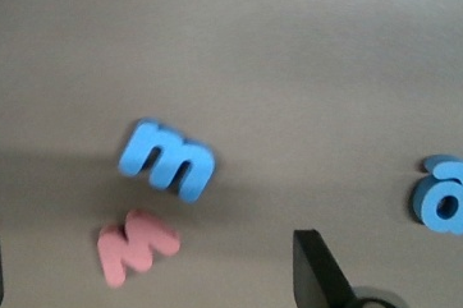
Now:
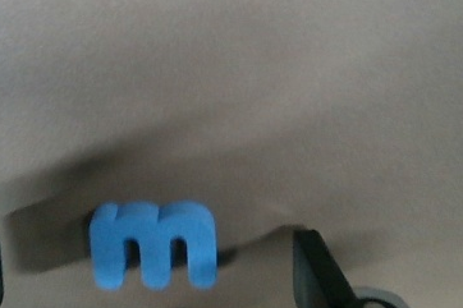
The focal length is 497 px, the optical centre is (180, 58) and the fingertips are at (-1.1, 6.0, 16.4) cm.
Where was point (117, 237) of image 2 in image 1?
[152, 142]
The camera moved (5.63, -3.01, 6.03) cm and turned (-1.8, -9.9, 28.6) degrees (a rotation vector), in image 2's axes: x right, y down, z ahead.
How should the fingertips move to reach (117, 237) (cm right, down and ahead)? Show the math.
Same point in image 1: (152, 142)
Lens distortion: small
Without the rotation = (152, 142) rotated by (1.8, 9.9, -28.6) degrees = (275, 110)
Shift in x = 275 - 117 = 158 px
Pixels from centre = 275 - 180 = 95 px
Depth = (focal length * move right - pixels from centre * move ahead) / shift = (497 * 5.63 - 95 * 6.03) / 158 = (2798.11 - 572.85) / 158 = 2225.26 / 158 = 14.1 cm
Right of the camera = (x - centre x) * depth / focal length = (117 - 180) * 14.1 / 497 = -1.8 cm
Down from the camera = (y - centre y) * depth / focal length = (237 - 58) * 14.1 / 497 = 5.1 cm
From the fingertips = (right, down, depth) - fingertips = (-1.8, 5.1, 14.1) - (-1.1, 6.0, 16.4) = (-0.7, -0.9, -2.3) cm
Between the fingers? maybe
